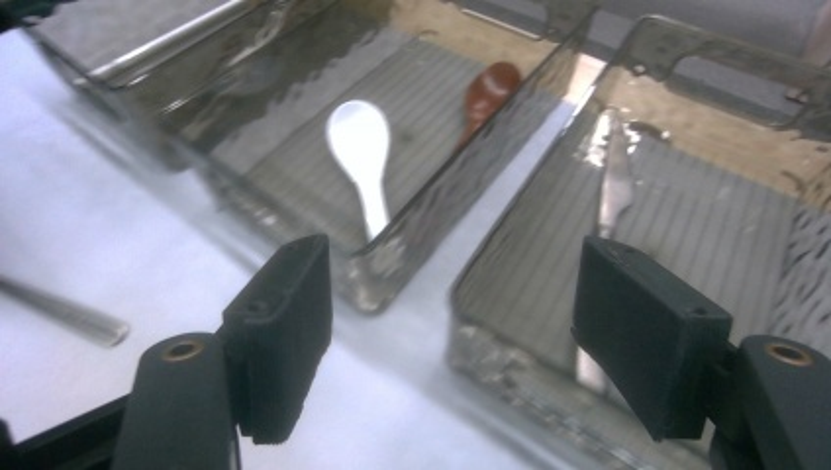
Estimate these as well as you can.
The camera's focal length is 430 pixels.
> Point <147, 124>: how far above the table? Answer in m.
0.045 meters
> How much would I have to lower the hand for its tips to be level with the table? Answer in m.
0.141 meters
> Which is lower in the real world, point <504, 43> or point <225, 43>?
Point <504, 43>
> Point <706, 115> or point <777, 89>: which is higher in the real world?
Point <777, 89>
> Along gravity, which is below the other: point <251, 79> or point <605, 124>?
Point <605, 124>
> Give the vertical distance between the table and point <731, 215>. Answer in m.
0.000 meters
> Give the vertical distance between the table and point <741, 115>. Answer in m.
0.029 meters
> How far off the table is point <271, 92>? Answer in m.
0.017 meters
